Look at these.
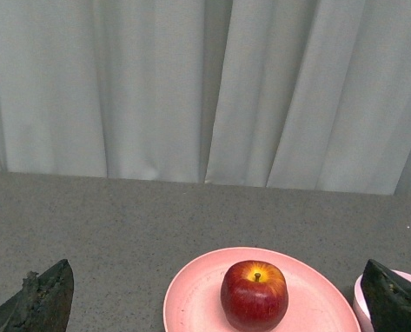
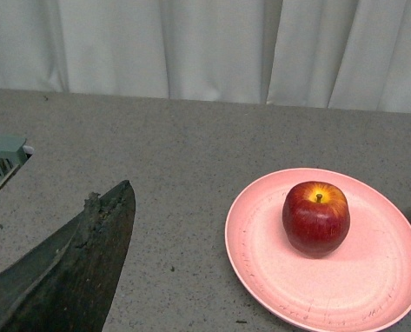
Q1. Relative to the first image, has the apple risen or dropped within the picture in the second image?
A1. risen

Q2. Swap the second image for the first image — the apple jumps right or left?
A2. left

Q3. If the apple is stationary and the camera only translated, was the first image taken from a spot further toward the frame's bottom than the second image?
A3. no

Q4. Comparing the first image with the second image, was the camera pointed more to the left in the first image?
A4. no

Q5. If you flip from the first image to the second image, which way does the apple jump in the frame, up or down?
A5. up

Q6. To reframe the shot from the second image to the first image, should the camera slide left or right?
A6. right

